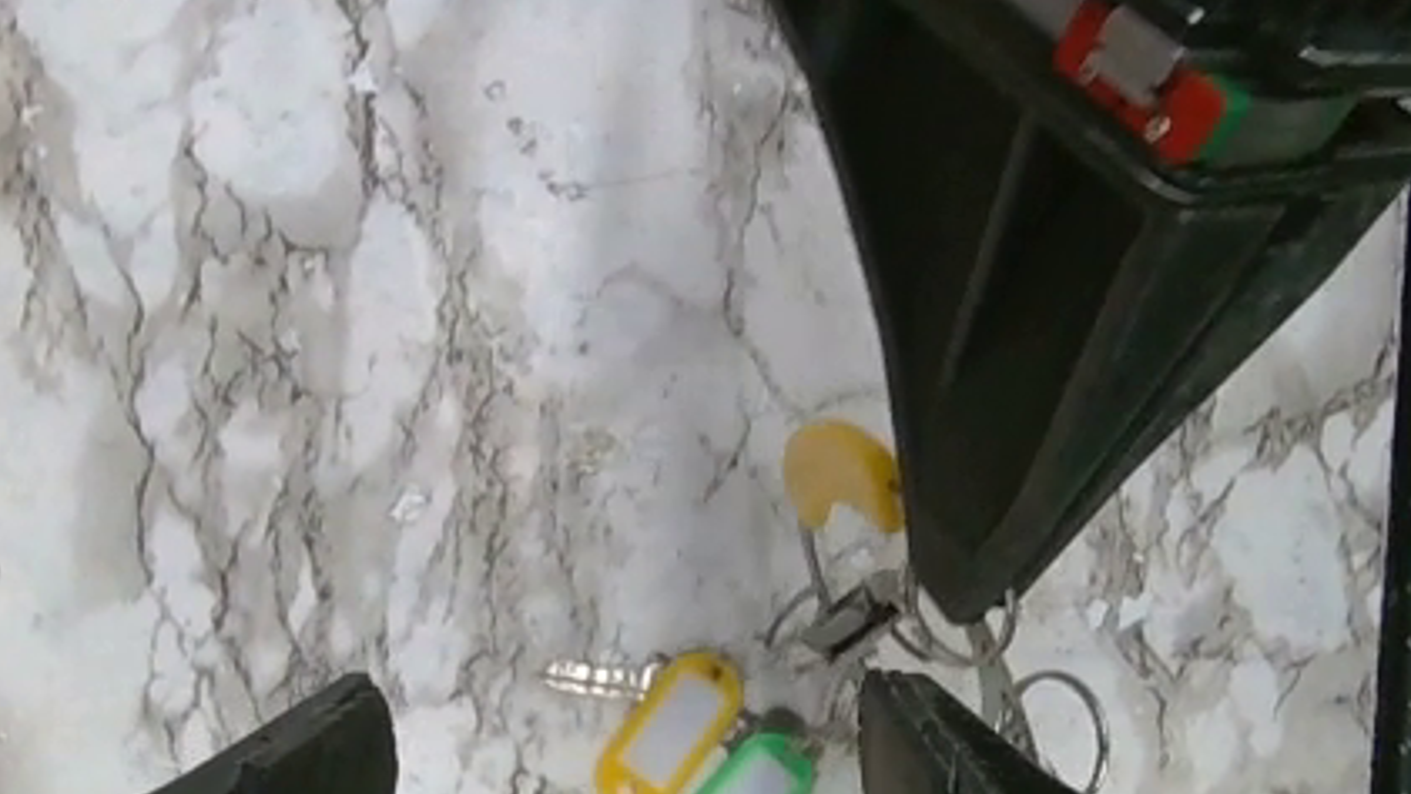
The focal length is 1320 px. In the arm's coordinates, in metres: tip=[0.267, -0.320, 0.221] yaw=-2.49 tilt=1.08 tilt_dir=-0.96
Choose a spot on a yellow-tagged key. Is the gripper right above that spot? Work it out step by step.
Yellow-tagged key: at (688, 711)
Where the gripper would land: (600, 759)
Offset right in the image ~ 0.023 m
Offset up in the image ~ 0.012 m
Image right, in the arm's axes = (cos(yaw), sin(yaw)) = (cos(-2.49), sin(-2.49)) = (-0.795, -0.606)
Image up, in the arm's axes = (-sin(yaw), cos(yaw)) = (0.606, -0.795)
Move = offset right * image right + offset up * image up = 0.023 * (-0.795, -0.606) + 0.012 * (0.606, -0.795) = (-0.011, -0.023) m
Target = tip + move = (0.267, -0.320) + (-0.011, -0.023) = (0.256, -0.343) m
Distance to move = sqrt((-0.011)**2 + (-0.023)**2) = 0.025 m
Lined up (within 0.02 m)? 0.025 >= 0.02, so no
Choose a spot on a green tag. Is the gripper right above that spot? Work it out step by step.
Green tag: at (755, 788)
Where the gripper would land: (600, 759)
Offset right in the image ~ 0.040 m
Offset up in the image ~ -0.008 m
Image right, in the arm's axes = (cos(yaw), sin(yaw)) = (cos(-2.49), sin(-2.49)) = (-0.795, -0.606)
Image up, in the arm's axes = (-sin(yaw), cos(yaw)) = (0.606, -0.795)
Move = offset right * image right + offset up * image up = 0.040 * (-0.795, -0.606) + (-0.008) * (0.606, -0.795) = (-0.037, -0.018) m
Target = tip + move = (0.267, -0.320) + (-0.037, -0.018) = (0.230, -0.338) m
Distance to move = sqrt((-0.037)**2 + (-0.018)**2) = 0.041 m
Lined up (within 0.02 m)? 0.041 >= 0.02, so no
